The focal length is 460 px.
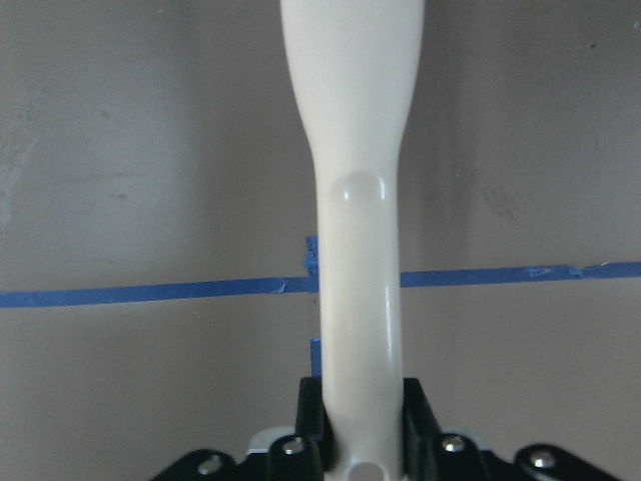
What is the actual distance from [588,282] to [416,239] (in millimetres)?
113

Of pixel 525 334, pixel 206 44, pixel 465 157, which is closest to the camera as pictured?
pixel 206 44

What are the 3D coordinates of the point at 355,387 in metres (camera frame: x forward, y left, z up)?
(0.126, -0.009, -0.039)

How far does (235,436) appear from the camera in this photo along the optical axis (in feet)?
1.020

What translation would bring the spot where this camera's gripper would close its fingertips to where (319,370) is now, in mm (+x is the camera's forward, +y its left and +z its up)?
(137, 14, -24)

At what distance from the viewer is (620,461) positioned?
33.3 centimetres

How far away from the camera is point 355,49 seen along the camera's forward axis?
11.6 centimetres

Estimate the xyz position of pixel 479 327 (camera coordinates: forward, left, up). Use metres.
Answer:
(0.294, -0.099, -0.054)

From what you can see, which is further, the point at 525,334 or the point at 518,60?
the point at 525,334

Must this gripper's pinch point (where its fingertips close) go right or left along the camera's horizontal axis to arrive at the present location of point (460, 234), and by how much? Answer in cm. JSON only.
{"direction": "right", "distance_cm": 6.8}

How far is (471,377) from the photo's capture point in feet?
1.002

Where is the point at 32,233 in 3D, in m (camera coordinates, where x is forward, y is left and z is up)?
(0.263, 0.165, 0.005)

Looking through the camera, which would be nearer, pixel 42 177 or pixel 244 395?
pixel 42 177

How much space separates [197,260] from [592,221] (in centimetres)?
23.4

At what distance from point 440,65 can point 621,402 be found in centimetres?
25.9

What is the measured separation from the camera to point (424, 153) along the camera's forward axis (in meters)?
0.259

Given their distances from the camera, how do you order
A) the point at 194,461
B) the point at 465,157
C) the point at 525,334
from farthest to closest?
the point at 525,334 → the point at 465,157 → the point at 194,461

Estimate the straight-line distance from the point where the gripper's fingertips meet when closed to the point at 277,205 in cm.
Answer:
13.6

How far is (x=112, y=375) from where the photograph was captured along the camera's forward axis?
0.959 feet

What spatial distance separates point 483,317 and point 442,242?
5.9 cm

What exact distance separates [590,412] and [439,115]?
232mm

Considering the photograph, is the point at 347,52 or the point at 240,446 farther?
the point at 240,446

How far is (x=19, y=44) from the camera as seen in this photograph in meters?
0.232

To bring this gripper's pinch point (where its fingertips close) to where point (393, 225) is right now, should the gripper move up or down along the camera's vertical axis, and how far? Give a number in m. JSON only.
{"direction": "up", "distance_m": 0.062}

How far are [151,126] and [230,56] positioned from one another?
56 millimetres

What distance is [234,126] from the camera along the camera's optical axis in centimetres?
25.0

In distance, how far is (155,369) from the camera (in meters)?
0.292
